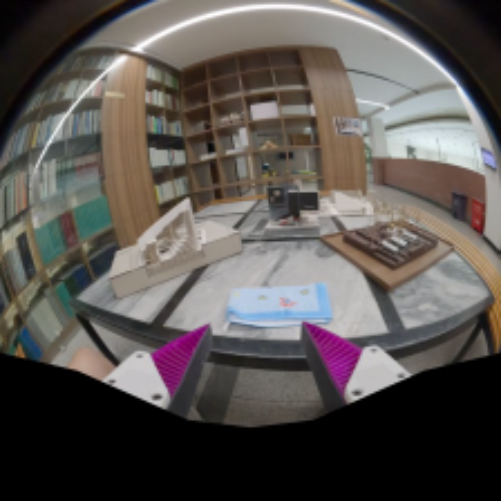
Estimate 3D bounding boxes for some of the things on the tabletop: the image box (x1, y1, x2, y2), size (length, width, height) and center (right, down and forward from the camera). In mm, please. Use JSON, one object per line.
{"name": "blue folded cloth", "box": [226, 284, 333, 327], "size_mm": [250, 123, 19], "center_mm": [70, 136, 463]}

